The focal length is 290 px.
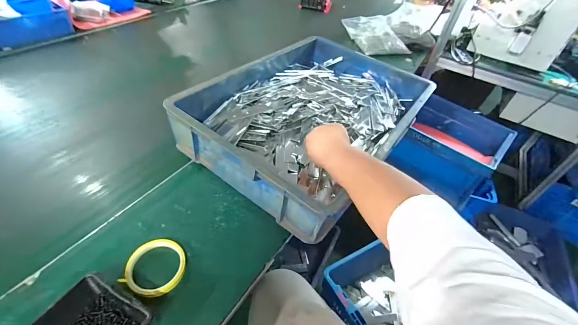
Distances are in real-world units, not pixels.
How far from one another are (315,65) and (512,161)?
5.656 feet

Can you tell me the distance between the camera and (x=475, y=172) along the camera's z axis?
1.09 meters

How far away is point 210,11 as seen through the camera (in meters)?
1.45

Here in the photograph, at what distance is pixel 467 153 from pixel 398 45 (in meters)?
0.63

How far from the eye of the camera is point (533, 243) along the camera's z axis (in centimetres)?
152.7

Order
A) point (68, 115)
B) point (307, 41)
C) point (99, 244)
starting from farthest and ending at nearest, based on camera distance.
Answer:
point (307, 41) → point (68, 115) → point (99, 244)

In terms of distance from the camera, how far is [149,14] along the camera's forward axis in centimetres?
130.2

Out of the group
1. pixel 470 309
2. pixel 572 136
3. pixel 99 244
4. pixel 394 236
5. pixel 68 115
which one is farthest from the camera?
pixel 572 136

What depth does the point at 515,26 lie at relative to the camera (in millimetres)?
1200

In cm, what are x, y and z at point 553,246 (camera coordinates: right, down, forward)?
(131.9, 42.1, 143.8)

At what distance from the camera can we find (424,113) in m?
1.53

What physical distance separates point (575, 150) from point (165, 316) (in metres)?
1.79

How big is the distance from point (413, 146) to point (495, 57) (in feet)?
1.99

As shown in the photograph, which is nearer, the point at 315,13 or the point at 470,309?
the point at 470,309

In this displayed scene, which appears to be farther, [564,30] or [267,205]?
[564,30]

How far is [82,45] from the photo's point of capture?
1042 mm

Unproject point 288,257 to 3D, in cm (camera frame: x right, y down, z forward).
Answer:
(-0.4, 43.8, 133.5)

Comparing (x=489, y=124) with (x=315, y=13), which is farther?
(x=315, y=13)

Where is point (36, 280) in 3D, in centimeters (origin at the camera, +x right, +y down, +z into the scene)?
(-39.4, 18.4, 45.1)

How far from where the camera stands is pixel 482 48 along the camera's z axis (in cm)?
132.4

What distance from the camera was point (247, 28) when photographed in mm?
1414

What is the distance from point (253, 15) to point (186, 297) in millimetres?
1434

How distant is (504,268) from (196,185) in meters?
0.53
